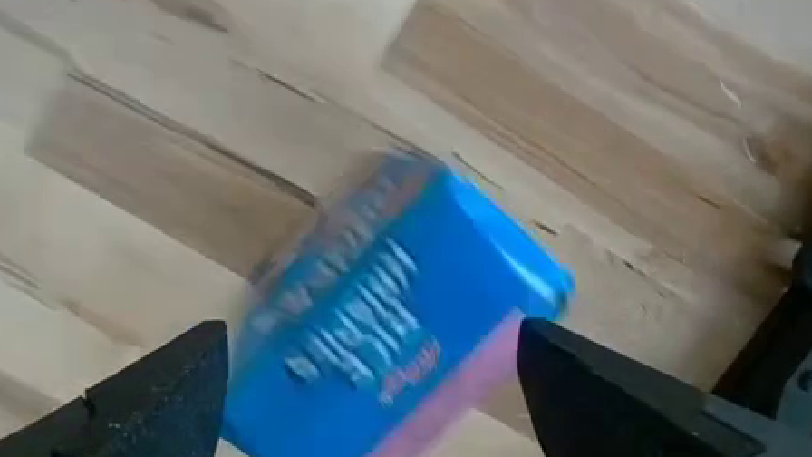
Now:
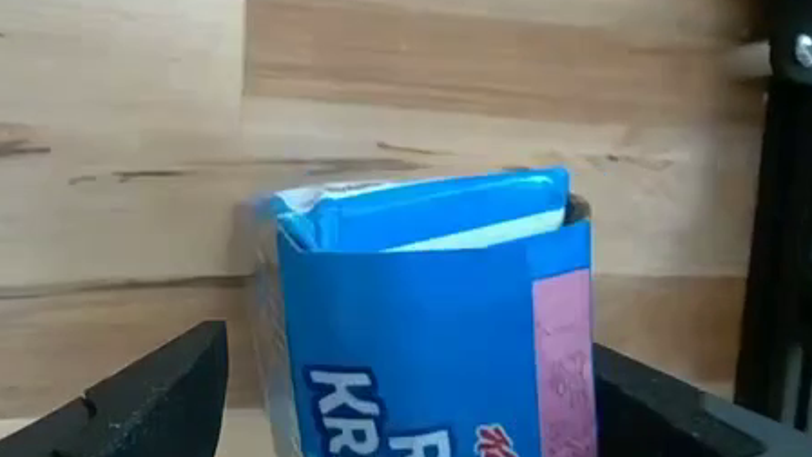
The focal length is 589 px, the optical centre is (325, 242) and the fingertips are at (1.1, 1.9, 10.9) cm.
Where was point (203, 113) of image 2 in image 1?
[344, 64]
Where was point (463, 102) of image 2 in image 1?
[535, 158]
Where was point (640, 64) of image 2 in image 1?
[691, 204]
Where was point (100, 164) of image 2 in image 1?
[253, 59]
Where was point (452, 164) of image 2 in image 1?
[499, 197]
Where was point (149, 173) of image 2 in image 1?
[283, 84]
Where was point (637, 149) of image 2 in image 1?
[652, 269]
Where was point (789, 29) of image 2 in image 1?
out of view
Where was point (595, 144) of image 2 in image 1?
[620, 246]
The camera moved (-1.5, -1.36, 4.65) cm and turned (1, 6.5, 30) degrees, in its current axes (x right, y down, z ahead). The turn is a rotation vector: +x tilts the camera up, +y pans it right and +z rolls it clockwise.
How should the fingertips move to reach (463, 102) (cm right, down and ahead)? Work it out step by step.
Match in image 1: (535, 158)
Lens distortion: small
With the camera's turn undone = (535, 158) rotated by (-1, -6.5, -30) degrees = (400, 96)
Disparity in x = 400 − 463 = -63 px
Pixels from centre = 400 − 325 = 75 px
Depth = (focal length × move right − pixels from centre × move ahead) / disparity = (589 × (-1.5) − 75 × 4.65) / (-63) = (-883.5 − 348.75) / (-63) = -1232.25 / (-63) = 19.6 cm
Right of the camera = (x − centre x) × depth / focal length = (463 − 325) × 19.6 / 589 = 4.6 cm
Down from the camera = (y − centre y) × depth / focal length = (102 − 242) × 19.6 / 589 = -4.7 cm
From the fingertips = (right, down, depth) − fingertips = (4.6, -4.7, 19.6) − (1.1, 1.9, 10.9) = (3.5, -6.6, 8.7) cm
Between the fingers? no
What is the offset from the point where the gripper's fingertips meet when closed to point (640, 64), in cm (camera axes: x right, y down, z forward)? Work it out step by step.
Match in image 1: (691, 204)
Lens distortion: small
With the camera's turn undone = (691, 204) rotated by (-1, -6.5, -30) degrees = (546, 65)
Disparity in x = 546 − 640 = -94 px
Pixels from centre = 546 − 325 = 221 px
Depth = (focal length × move right − pixels from centre × move ahead) / disparity = (589 × (-1.5) − 221 × 4.65) / (-94) = (-883.5 − 1027.65) / (-94) = -1911.15 / (-94) = 20.3 cm
Right of the camera ≈ 11.0 cm
Down from the camera ≈ -6.2 cm
From the fingertips = (right, down, depth) − fingertips = (11.0, -6.2, 20.3) − (1.1, 1.9, 10.9) = (9.9, -8.1, 9.4) cm
Between the fingers? no
